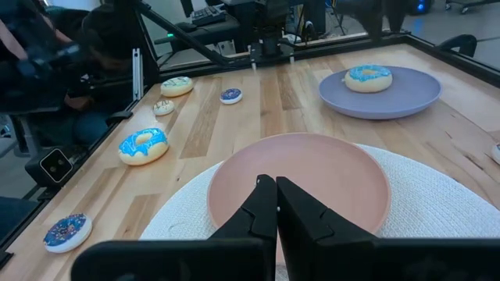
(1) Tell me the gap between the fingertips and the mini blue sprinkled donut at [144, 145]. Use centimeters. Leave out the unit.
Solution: 34.6
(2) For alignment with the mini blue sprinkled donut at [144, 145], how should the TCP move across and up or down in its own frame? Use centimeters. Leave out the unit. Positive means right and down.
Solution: -17.8, 9.0
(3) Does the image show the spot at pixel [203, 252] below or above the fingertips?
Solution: below
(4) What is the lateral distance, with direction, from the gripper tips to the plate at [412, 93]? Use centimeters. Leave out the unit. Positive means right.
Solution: 27.6
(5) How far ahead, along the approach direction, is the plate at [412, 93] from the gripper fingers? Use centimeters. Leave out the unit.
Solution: 34.8
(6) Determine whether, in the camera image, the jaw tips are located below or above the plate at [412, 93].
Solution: below
